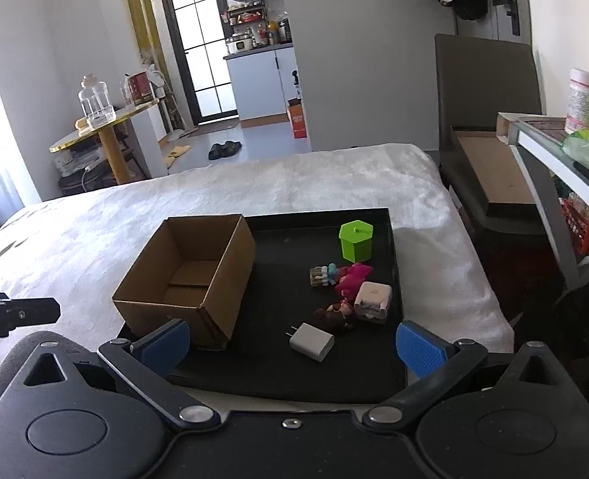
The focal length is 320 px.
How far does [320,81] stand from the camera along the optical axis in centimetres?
164.9

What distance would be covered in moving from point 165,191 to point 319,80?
1156mm

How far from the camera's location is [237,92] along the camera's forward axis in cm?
288.1

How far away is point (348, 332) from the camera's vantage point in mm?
412

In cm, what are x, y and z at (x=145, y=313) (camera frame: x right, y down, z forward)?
(-19.6, 9.6, 38.4)

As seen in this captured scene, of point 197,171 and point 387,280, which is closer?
point 387,280

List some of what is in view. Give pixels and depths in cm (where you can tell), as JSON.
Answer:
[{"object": "pinkish-white cube toy", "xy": [373, 300], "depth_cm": 40.0}, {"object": "black tray", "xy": [283, 375], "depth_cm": 37.6}, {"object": "green hexagonal container", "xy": [356, 241], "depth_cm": 48.9}, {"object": "white fuzzy bedspread", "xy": [326, 176], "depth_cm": 81.1}, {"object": "white plug adapter", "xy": [311, 341], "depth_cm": 39.4}, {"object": "cluttered shelf", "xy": [576, 158]}]

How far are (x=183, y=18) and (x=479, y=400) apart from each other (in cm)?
393.6

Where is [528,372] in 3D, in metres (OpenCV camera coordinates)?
(0.066, 0.037, 0.067)

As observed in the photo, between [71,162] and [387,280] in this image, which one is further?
[71,162]

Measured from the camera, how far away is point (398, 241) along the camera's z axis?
0.539 meters

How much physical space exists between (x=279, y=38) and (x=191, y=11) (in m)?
1.126

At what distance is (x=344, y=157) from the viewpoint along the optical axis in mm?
879

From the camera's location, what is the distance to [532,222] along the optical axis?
53.5 centimetres

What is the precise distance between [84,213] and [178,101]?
9.377 ft

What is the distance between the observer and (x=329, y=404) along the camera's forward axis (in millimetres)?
333

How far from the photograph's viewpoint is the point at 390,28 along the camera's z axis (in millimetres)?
1406

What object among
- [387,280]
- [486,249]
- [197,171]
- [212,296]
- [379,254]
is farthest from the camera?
[197,171]
